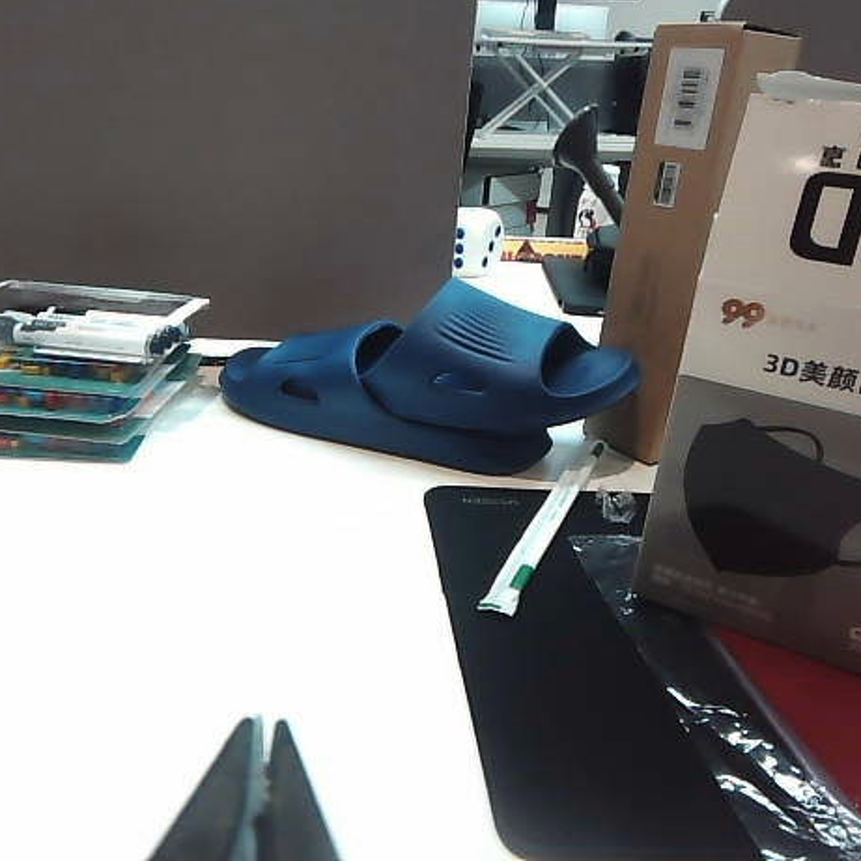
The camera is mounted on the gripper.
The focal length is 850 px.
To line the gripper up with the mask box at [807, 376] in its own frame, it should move 0.201 m to the right and 0.096 m down.
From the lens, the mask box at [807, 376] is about 0.363 m away.
